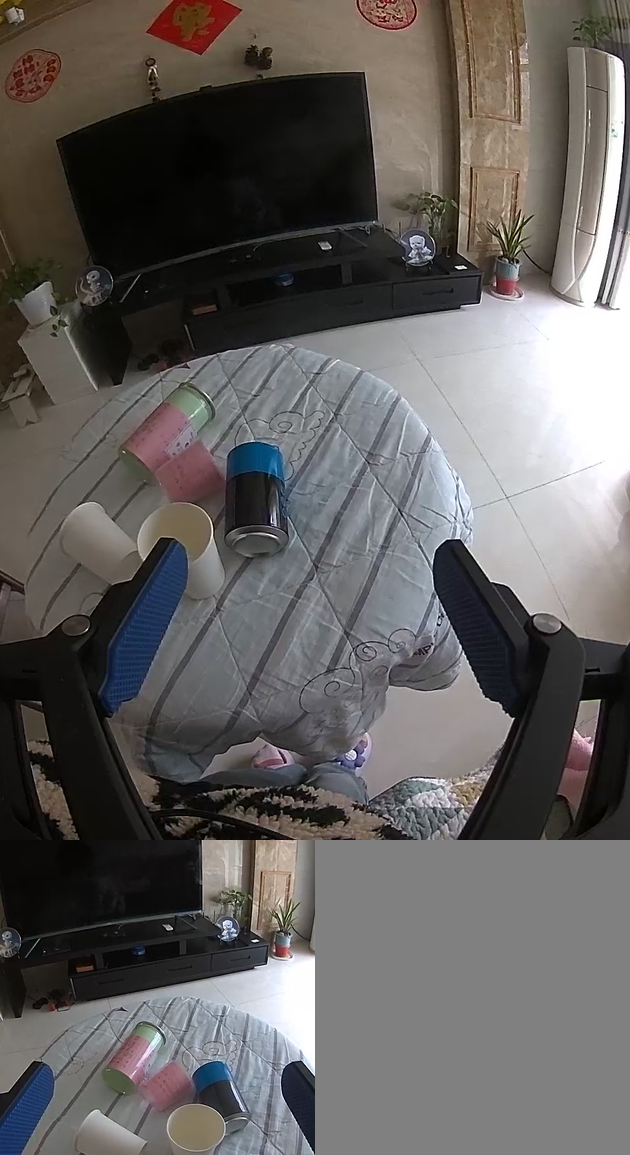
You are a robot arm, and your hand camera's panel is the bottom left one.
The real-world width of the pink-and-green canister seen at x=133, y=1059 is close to 6.0 centimetres.
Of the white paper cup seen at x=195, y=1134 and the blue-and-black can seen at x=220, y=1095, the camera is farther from the blue-and-black can.
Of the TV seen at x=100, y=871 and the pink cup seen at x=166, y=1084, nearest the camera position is the pink cup.
